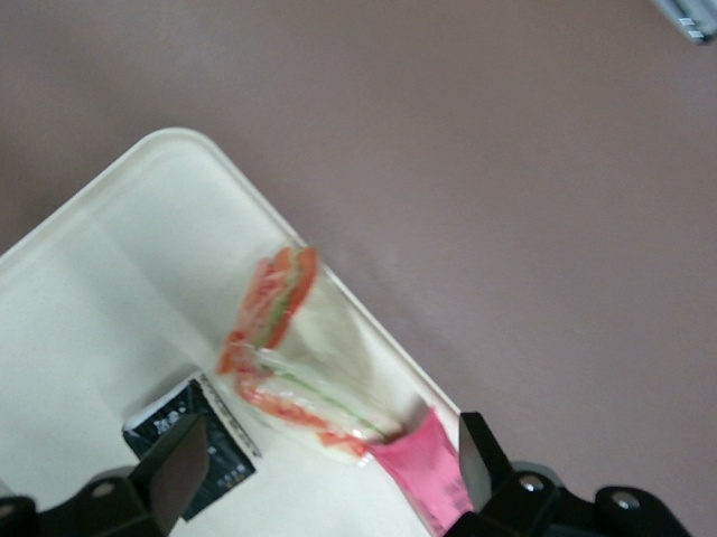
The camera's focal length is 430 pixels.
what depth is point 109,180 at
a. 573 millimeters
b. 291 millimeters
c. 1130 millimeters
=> b
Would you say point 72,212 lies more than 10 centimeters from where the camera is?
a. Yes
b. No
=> a
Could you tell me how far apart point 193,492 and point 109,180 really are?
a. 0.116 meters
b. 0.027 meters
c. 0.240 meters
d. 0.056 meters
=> c
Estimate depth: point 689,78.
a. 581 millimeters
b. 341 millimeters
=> b
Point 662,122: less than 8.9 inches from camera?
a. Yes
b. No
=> b
